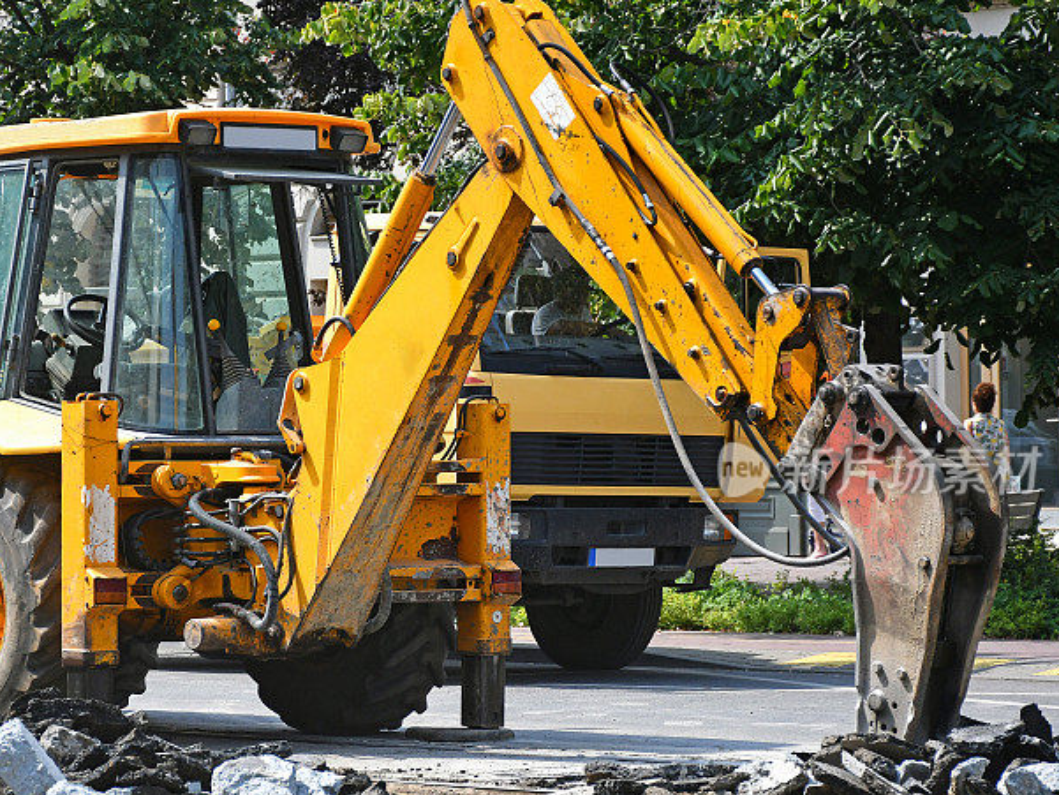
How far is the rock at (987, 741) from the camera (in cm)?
1489.8
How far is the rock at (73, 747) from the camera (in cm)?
1618.7
